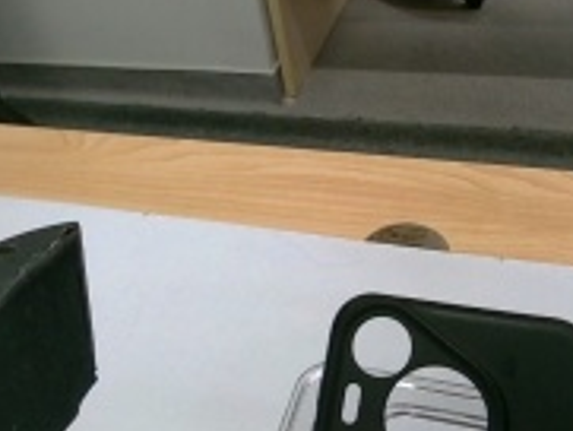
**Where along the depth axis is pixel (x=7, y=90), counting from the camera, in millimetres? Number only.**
1859

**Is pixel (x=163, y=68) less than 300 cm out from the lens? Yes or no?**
yes

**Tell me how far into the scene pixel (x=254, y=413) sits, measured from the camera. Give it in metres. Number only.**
0.293

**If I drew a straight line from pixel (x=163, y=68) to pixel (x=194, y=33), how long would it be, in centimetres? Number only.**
14.6

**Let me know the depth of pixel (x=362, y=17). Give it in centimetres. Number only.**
189.6

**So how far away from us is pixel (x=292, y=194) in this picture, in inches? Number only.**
16.8

